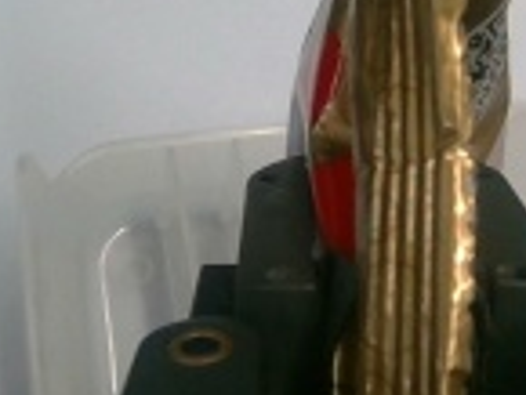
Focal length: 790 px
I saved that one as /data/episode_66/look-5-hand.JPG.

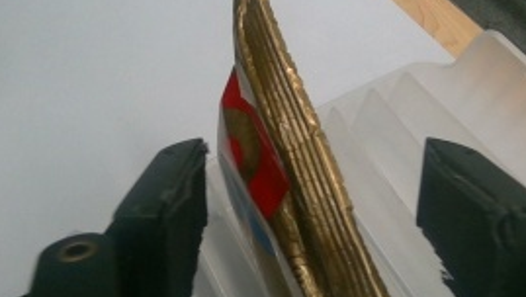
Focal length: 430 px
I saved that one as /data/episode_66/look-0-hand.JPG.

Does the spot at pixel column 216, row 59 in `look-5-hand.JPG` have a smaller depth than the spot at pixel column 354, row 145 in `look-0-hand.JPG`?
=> No
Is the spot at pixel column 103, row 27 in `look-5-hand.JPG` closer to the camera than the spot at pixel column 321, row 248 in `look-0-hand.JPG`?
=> No
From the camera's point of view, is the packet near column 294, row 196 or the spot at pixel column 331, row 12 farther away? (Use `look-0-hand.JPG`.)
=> spot at pixel column 331, row 12
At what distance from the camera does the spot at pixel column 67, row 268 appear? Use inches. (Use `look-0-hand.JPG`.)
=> 2.5
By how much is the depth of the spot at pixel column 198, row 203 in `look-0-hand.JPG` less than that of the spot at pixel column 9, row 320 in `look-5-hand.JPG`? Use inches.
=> 8.0
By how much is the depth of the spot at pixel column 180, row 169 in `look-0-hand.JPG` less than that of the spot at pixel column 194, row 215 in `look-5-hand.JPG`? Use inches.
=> 8.8
